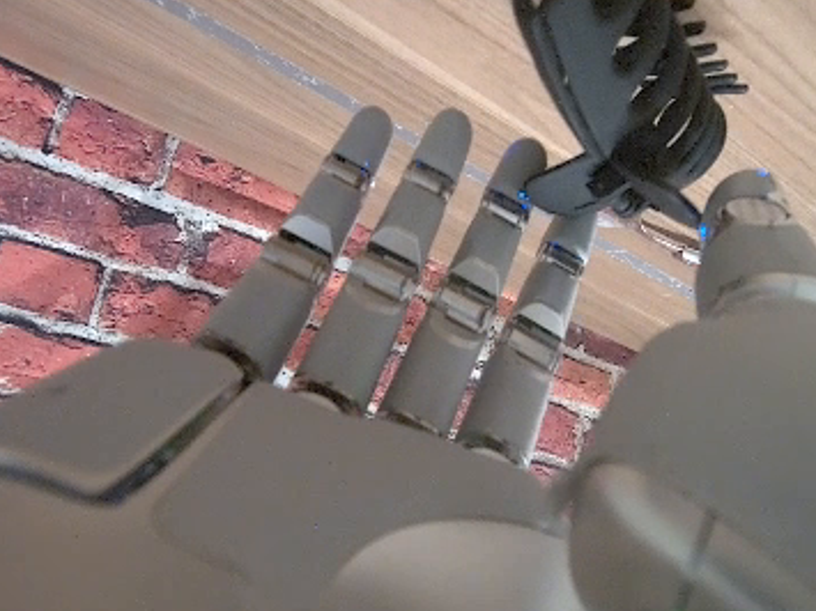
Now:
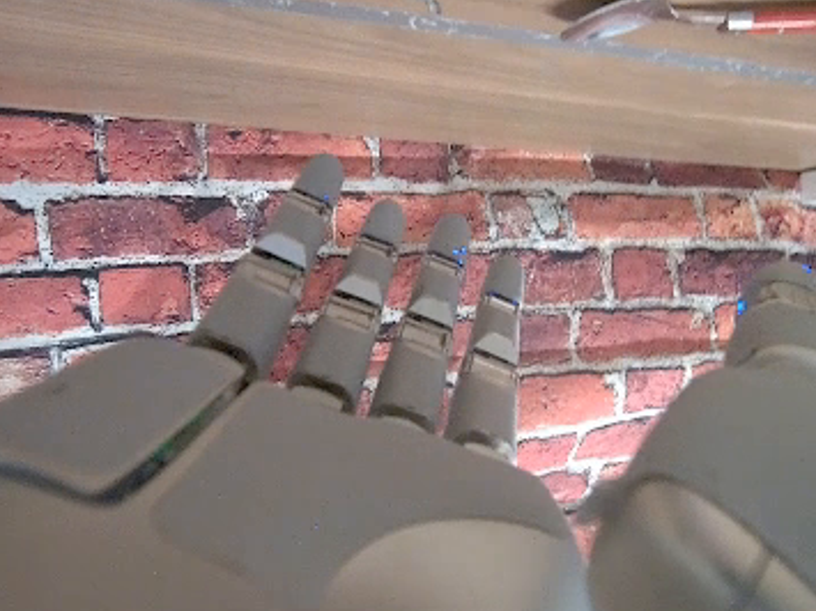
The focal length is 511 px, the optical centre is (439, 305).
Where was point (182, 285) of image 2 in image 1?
[90, 286]
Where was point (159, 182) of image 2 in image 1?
[108, 175]
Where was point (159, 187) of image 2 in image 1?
[106, 180]
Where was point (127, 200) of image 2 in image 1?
[65, 180]
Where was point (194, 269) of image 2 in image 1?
[110, 274]
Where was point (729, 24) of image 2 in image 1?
[684, 254]
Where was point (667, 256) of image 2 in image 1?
[577, 420]
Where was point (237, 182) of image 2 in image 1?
[191, 206]
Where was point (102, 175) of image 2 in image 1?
[48, 146]
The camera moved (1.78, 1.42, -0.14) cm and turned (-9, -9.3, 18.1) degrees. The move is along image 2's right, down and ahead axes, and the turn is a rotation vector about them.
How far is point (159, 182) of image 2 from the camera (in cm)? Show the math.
In image 1: (108, 175)
Lens distortion: small, but non-square pixels can throw off triangulation
Depth ≈ 54.1 cm
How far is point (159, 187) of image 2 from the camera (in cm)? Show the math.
In image 1: (106, 180)
Lens distortion: small, but non-square pixels can throw off triangulation
Depth ≈ 54.2 cm
